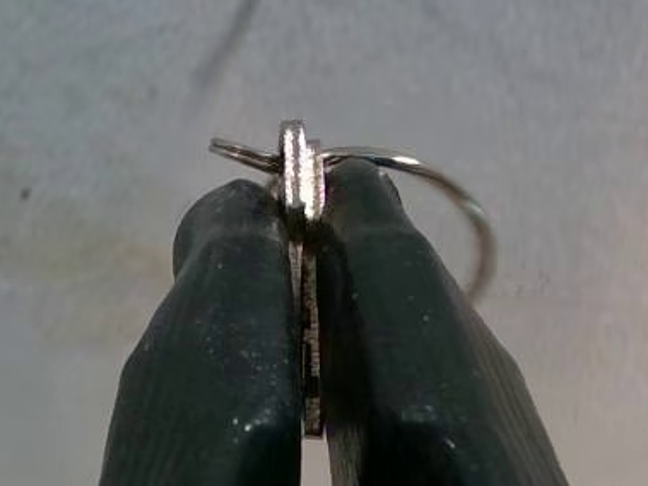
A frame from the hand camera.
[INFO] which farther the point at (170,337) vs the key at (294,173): The key at (294,173)
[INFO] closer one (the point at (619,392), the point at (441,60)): The point at (441,60)
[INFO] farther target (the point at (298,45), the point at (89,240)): The point at (89,240)
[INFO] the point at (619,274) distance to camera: 19.6cm
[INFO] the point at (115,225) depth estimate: 20.4cm
